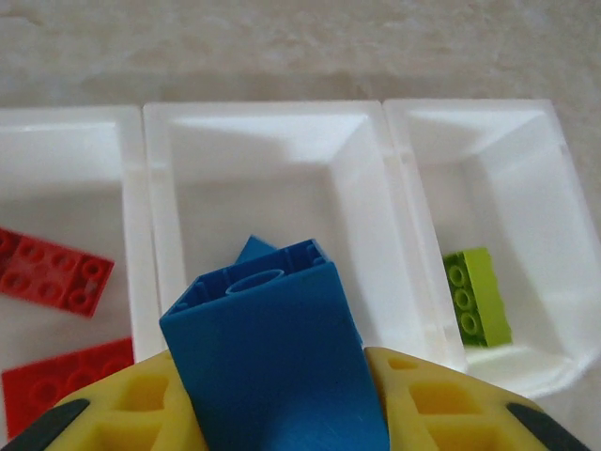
More than 0.4 m between the camera and pixel column 384, row 226?
=> nope
Is pixel column 34, row 114 out past 0.079 m from the camera?
=> yep
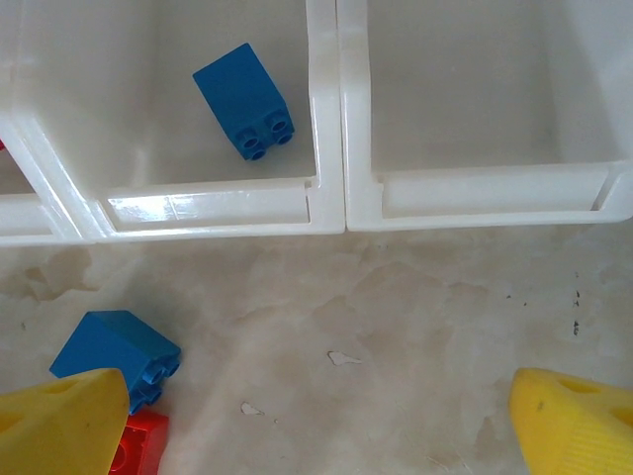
More than 0.1 m between the camera and pixel column 169, row 66?
=> yep
Is pixel column 317, row 126 out past 0.2 m from the camera?
=> nope
